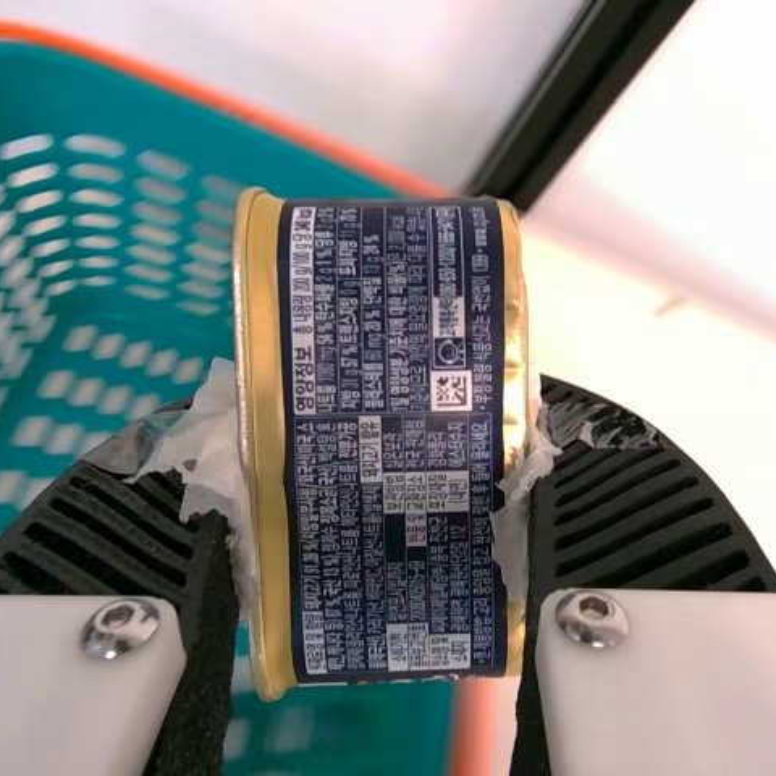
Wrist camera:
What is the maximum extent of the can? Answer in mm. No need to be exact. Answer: 79 mm
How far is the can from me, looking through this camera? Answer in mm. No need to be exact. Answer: 100 mm
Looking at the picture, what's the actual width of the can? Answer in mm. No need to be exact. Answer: 46 mm
